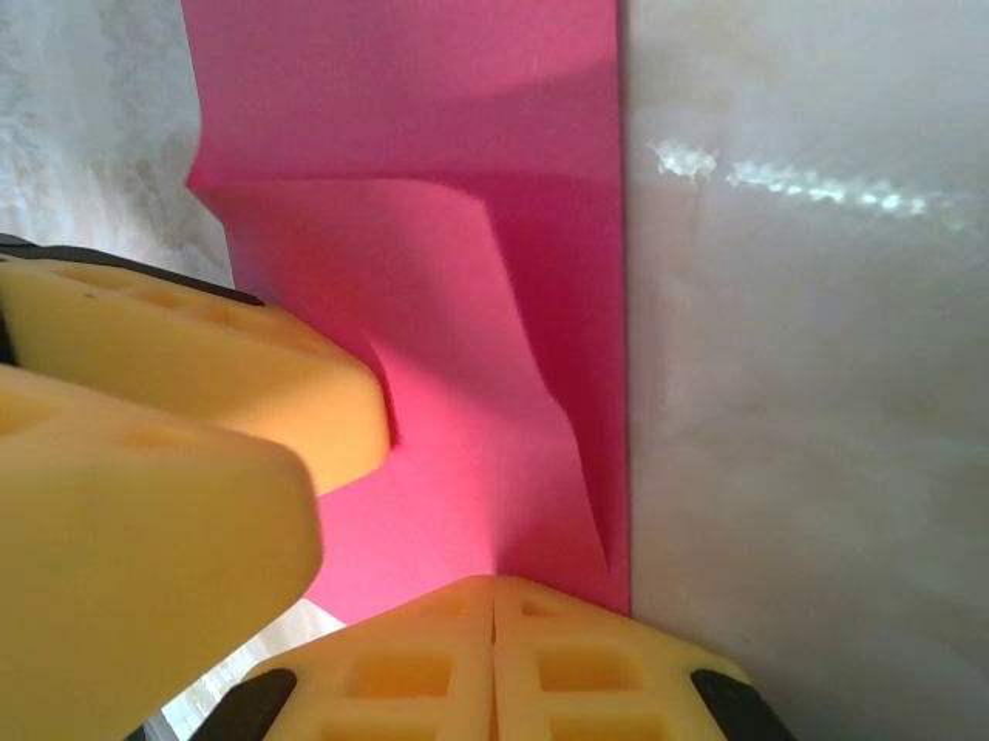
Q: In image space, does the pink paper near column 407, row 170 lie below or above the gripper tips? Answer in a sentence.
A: In the shot, the pink paper near column 407, row 170 is above the gripper tips.
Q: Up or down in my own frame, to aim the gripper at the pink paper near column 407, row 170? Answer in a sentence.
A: For pointing at the pink paper near column 407, row 170, the required vertical shift in the gripper frame is up.
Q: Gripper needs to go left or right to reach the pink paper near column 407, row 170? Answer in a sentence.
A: To line up with the pink paper near column 407, row 170, the gripper must shift left.
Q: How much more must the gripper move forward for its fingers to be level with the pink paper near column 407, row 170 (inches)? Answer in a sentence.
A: In the gripper's forward direction, the gap from the tips to the pink paper near column 407, row 170 measures 0.7in.
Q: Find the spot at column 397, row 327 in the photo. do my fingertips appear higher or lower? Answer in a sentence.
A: The fingertips are lower in the photo.
